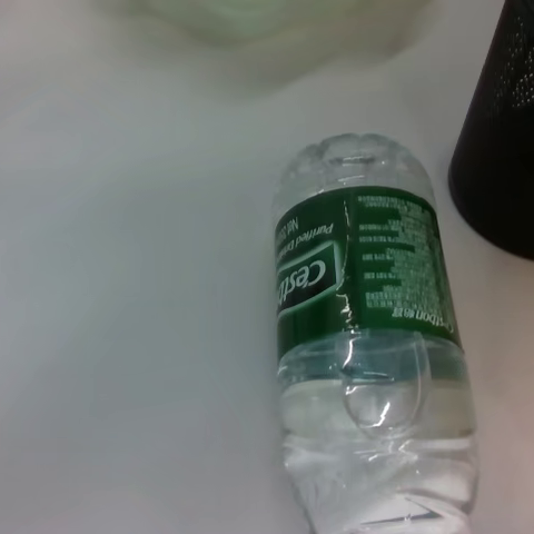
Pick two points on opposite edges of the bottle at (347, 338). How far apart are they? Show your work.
Real size ≈ 5.7 cm
Edges: (278, 343), (458, 330)
Size in pixels = √((458 - 278)² + (343 - 330)²) = 180 px
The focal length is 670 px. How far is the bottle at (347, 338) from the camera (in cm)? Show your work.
Depth = focal length × real size / size in pixels = 670 × 5.7 / 180 = 21.2 cm
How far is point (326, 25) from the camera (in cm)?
35.7
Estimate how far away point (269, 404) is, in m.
0.253
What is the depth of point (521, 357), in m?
0.254
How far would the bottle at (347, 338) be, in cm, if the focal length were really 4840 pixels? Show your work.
Depth = focal length × real size / size in pixels = 4840 × 5.7 / 180 = 153.3 cm
